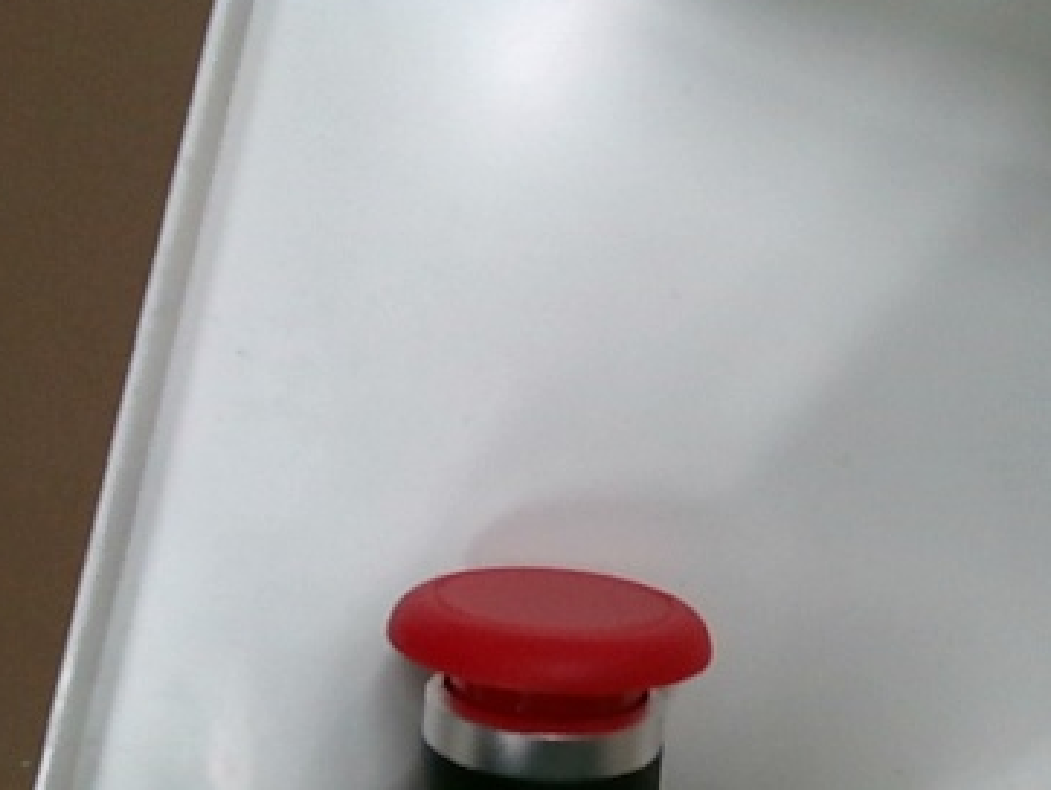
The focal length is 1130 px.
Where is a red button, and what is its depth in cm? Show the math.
Position in the image: (538, 649)
Edge pixels: (392, 641), (711, 657)
Apparent size = sqrt((711 - 392)^2 + (657 - 641)^2) = 319 px
Real size: about 3.7 cm
Distance from the camera = focal length * real size / apparent size = 1130 * 3.7 / 319 = 13.1 cm
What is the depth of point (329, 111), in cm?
14.5
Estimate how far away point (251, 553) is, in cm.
15.1
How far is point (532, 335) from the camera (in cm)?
15.1
